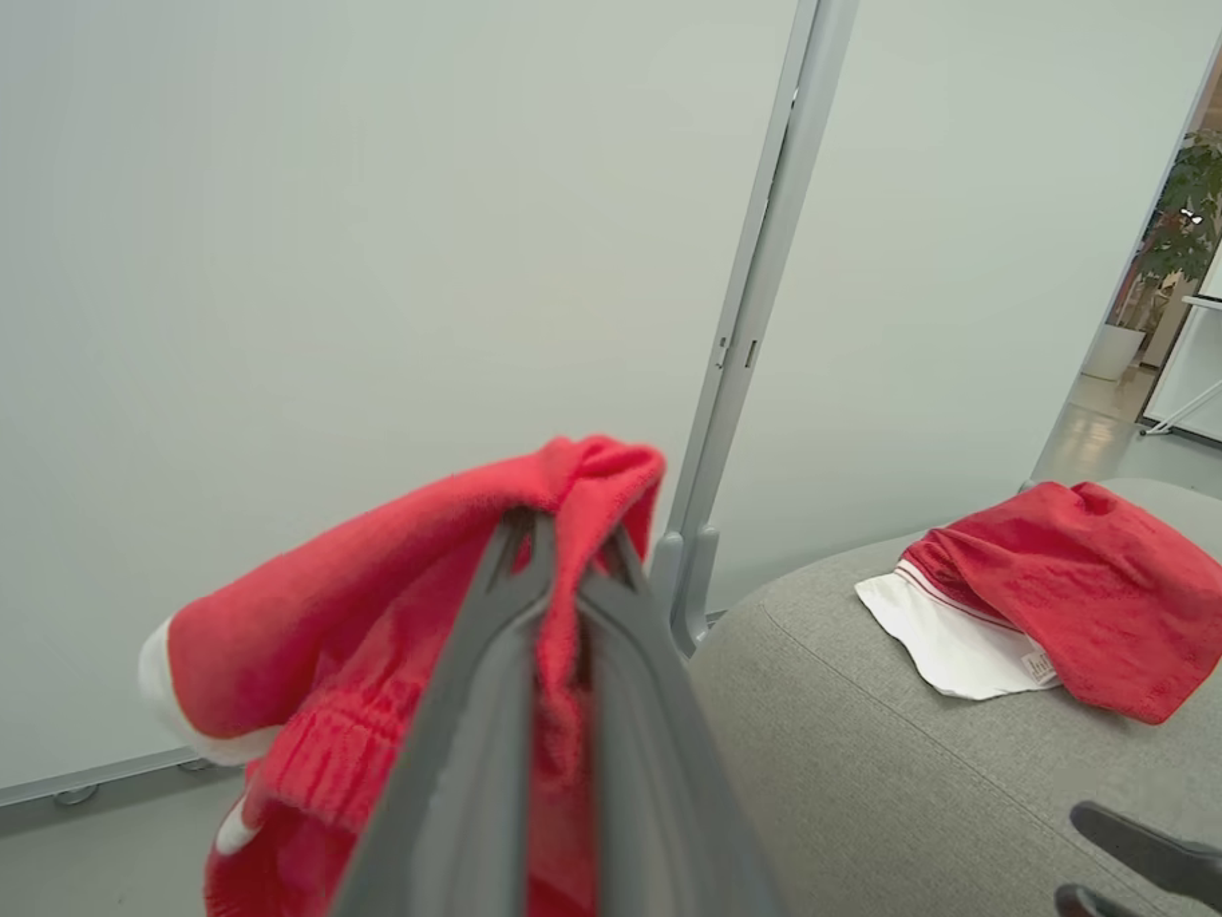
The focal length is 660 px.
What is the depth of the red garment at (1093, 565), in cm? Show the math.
Actual size ≈ 12.4 cm
Edge pixels: (1035, 641), (1138, 508)
Size in the image = √((1138 − 1035)² + (641 − 508)²) = 168 px
Distance = focal length × actual size / size in the image = 660 × 12.4 / 168 = 48.7 cm
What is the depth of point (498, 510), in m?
0.10
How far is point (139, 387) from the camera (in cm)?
47.7
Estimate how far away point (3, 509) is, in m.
0.46
